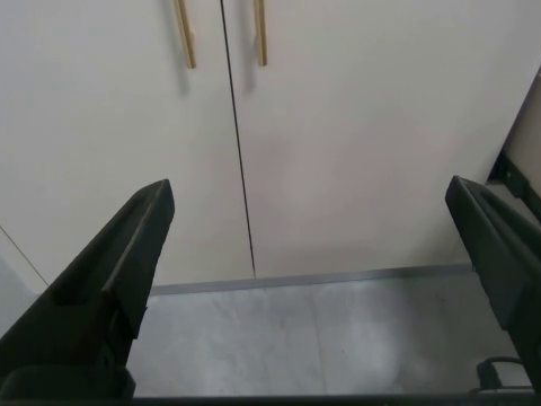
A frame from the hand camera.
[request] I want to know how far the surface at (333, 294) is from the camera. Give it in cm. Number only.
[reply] 87.2
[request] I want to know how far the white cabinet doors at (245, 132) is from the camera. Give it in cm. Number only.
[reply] 52.6
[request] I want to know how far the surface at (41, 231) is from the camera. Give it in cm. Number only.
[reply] 63.3
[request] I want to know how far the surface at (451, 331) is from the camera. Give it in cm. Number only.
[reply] 79.3
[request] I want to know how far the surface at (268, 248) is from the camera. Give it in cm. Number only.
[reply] 71.6
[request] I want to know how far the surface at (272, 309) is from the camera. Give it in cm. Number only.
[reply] 85.6
